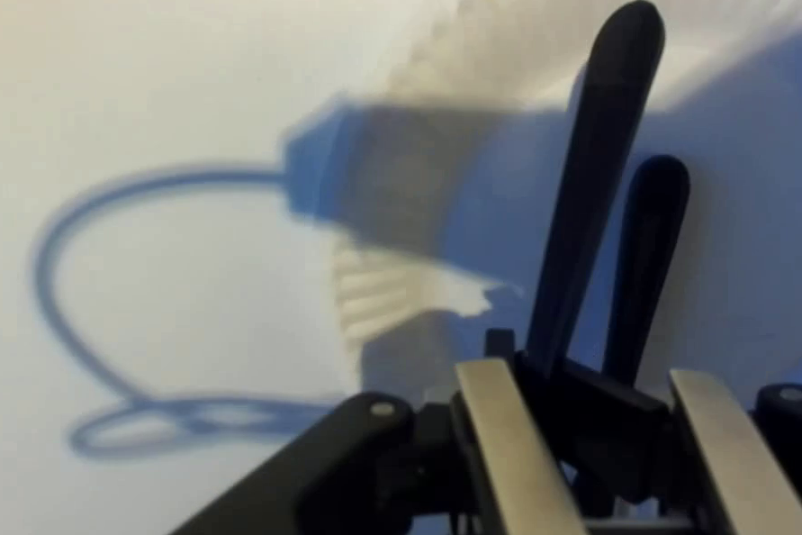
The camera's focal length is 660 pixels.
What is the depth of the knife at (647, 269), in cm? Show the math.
Actual span ≈ 1.6 cm
Opposite edges: (617, 263), (666, 274)
Apparent span = √((666 - 617)² + (274 - 263)²) = 50 px
Distance from the camera = focal length · actual span / apparent span = 660 · 1.6 / 50 = 21.1 cm
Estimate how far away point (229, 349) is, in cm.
24.0
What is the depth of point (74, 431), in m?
0.26
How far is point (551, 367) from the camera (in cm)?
14.1
